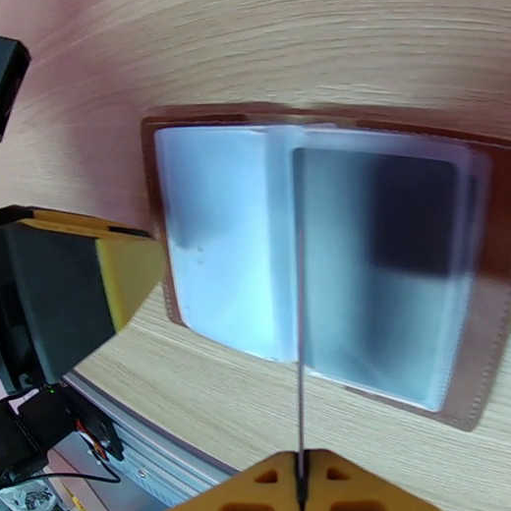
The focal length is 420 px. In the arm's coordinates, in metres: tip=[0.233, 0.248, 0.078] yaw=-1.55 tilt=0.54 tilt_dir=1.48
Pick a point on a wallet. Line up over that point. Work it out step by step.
Wallet: pixel (356, 240)
Where the gripper would land: (392, 344)
Gap right in the image ≈ -0.015 m
Gap up in the image ≈ 0.035 m
Image right, in the arm's axes = (cos(yaw), sin(yaw)) = (cos(-1.55), sin(-1.55)) = (0.021, -1.000)
Image up, in the arm's axes = (-sin(yaw), cos(yaw)) = (1.000, 0.021)
Move = gap right × image right + gap up × image up = -0.015 × (0.021, -1.000) + 0.035 × (1.000, 0.021) = (0.035, 0.016) m
New position = tip + move = (0.233, 0.248) + (0.035, 0.016) = (0.268, 0.264) m
Distance to move = √(0.035² + 0.016²) = 0.038 m
Lined up already (within 0.02 m)? 0.038 ≥ 0.02, so no
